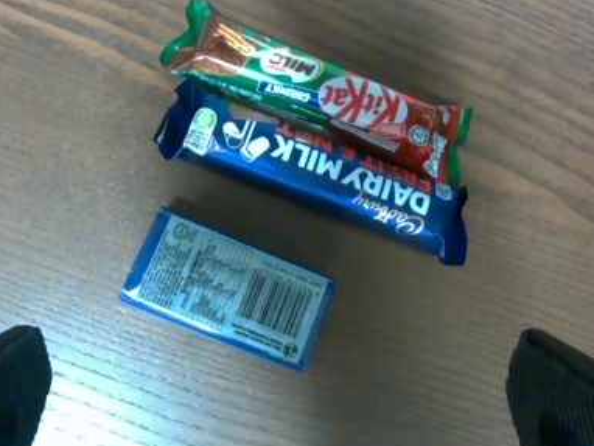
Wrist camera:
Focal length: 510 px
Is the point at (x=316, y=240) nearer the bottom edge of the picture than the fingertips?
no
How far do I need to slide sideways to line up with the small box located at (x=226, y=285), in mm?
18mm left
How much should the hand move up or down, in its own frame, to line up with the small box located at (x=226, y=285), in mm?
51mm down
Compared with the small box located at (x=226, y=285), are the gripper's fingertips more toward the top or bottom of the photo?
bottom
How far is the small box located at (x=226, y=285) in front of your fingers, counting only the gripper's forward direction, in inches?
3.4in
